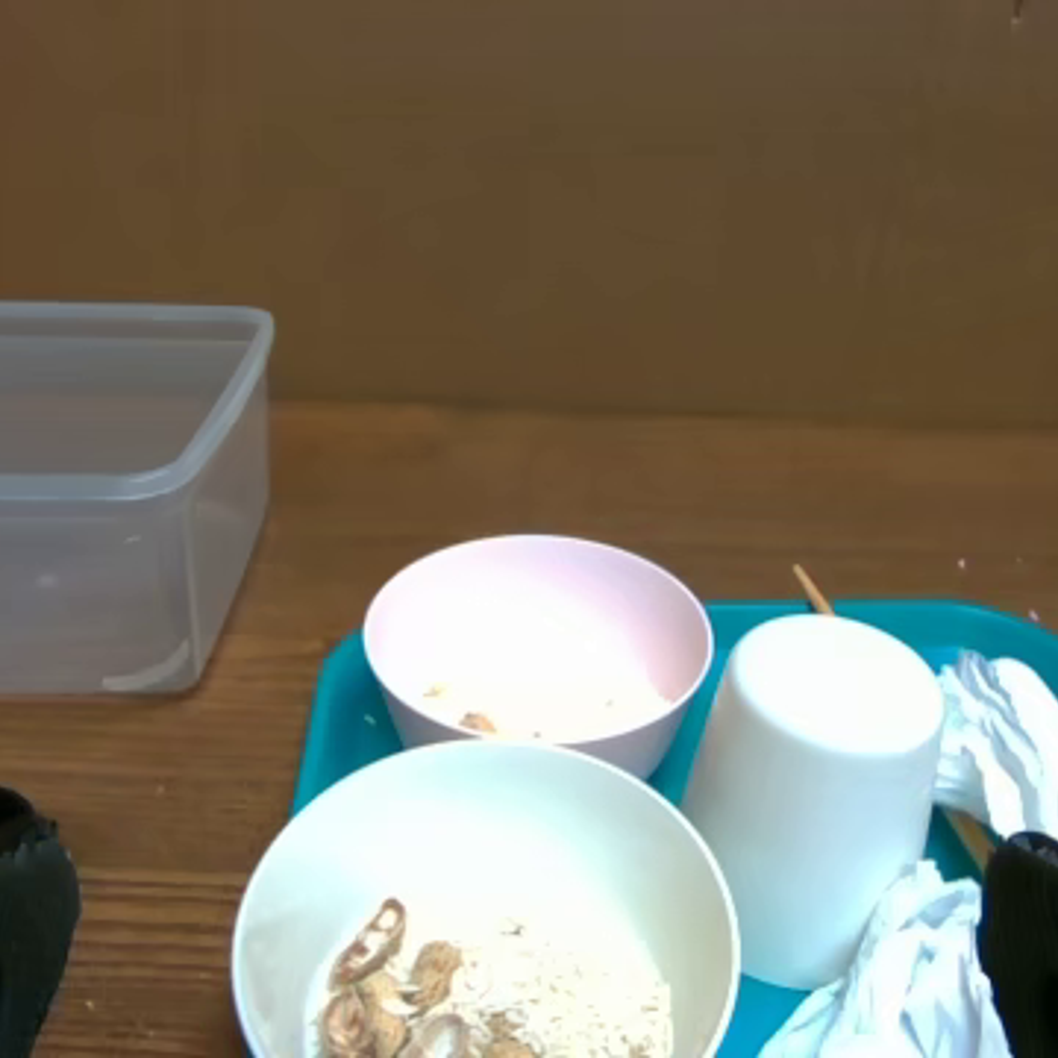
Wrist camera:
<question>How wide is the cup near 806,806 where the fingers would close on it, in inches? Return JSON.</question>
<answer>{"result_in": 2.4}</answer>
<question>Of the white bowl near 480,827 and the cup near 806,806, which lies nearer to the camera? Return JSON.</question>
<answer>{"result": "cup"}</answer>
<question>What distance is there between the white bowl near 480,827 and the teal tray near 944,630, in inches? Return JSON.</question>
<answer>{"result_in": 9.0}</answer>
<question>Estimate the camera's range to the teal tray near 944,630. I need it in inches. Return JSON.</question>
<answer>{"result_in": 15.7}</answer>
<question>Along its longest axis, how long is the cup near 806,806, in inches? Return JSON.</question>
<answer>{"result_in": 4.0}</answer>
